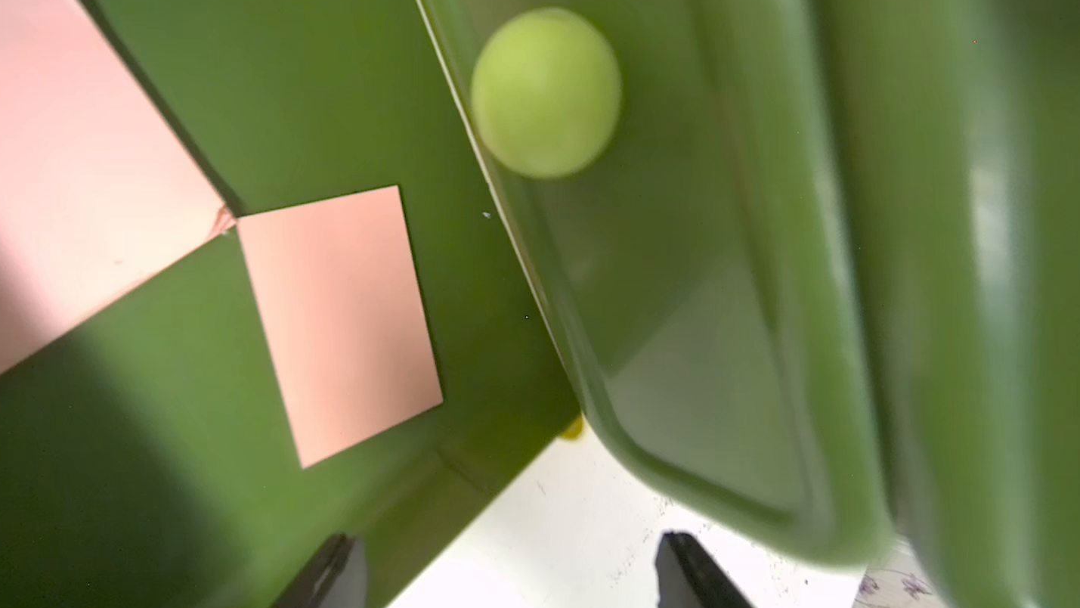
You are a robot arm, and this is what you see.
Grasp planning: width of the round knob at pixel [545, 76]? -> Around 0.024 meters across.
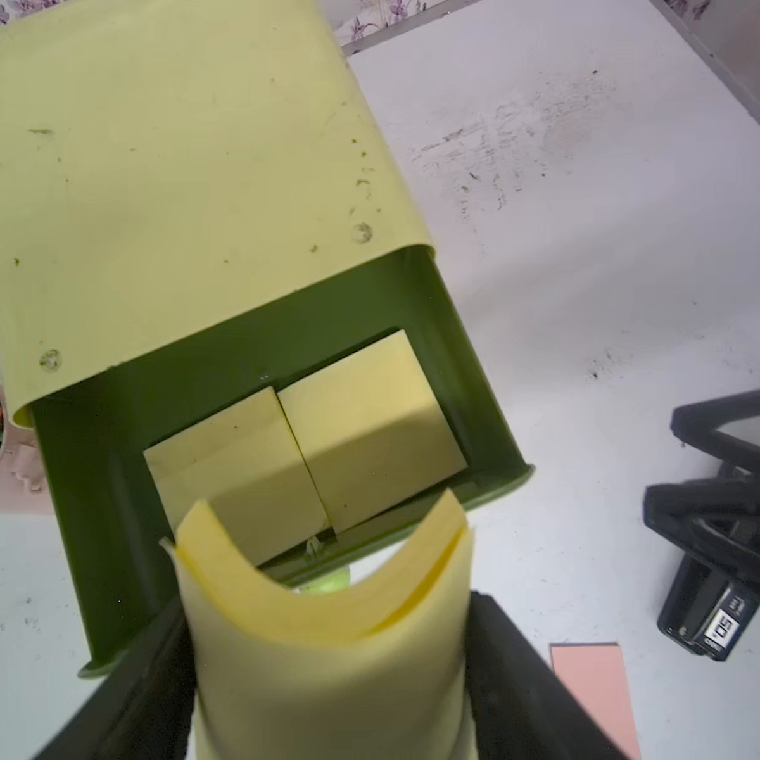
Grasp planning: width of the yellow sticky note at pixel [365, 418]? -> Around 0.075 meters across.
